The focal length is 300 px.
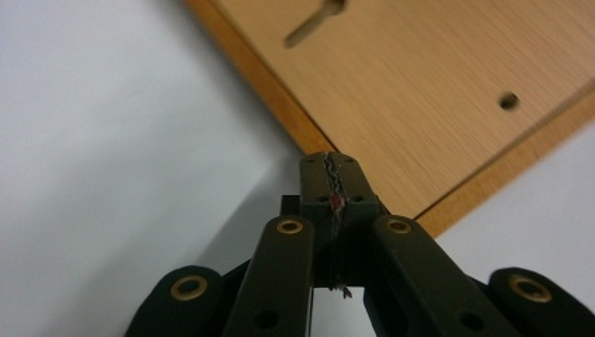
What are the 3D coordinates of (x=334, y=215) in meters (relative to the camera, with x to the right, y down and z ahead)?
(0.010, 0.012, 0.076)

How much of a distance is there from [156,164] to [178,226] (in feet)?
0.082

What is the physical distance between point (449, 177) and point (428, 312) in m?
0.096

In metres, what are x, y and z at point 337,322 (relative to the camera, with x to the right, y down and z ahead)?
(0.014, 0.053, 0.103)

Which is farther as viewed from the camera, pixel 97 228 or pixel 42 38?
pixel 42 38

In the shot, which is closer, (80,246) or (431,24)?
(80,246)

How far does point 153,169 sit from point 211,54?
6.1 cm

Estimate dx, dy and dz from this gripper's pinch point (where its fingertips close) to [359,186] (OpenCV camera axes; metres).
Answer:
(0.007, -0.002, -0.029)

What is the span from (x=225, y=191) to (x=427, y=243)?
73 millimetres

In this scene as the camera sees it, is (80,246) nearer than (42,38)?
Yes

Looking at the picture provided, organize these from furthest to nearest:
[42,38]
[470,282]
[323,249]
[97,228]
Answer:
[42,38] > [97,228] > [323,249] > [470,282]

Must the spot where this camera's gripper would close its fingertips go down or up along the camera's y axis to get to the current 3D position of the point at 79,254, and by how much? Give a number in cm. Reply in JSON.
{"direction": "down", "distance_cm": 2.1}

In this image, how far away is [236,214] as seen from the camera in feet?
0.364

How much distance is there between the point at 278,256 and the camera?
0.200 ft

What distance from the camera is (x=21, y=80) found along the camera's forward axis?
4.48 inches

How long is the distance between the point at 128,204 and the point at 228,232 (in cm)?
3.5

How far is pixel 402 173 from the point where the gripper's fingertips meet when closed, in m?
0.036

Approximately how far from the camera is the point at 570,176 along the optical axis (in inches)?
6.13

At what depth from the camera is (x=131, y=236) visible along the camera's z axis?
3.94 inches

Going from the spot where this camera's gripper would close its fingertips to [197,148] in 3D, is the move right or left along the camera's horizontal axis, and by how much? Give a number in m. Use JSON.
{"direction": "left", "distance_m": 0.049}

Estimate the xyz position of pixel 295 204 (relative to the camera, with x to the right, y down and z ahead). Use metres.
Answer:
(0.000, 0.010, 0.086)

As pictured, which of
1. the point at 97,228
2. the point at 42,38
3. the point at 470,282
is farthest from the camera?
the point at 42,38

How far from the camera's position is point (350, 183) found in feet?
0.277

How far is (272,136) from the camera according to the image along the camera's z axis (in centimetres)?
12.8

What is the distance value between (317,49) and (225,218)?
0.278ft

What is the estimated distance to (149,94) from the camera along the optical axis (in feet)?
0.404

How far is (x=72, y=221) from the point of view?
0.098 meters
